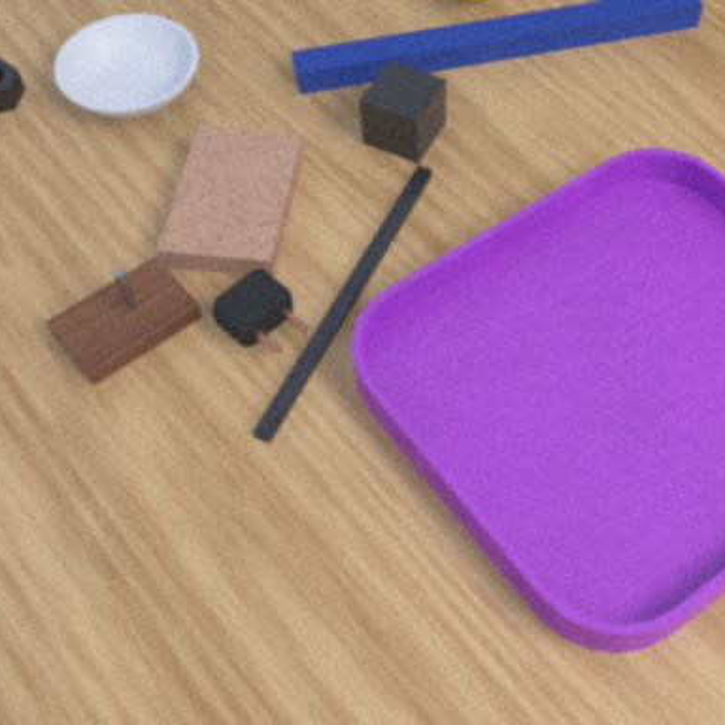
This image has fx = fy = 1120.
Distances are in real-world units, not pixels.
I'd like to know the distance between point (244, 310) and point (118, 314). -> 7.1 cm
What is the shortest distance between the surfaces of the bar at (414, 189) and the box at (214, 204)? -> 4.0 cm
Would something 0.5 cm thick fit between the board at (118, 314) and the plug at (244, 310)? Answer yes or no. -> yes
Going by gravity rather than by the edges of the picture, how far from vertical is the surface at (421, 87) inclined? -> 89°
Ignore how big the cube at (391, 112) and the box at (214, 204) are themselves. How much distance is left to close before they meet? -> 3.6 cm
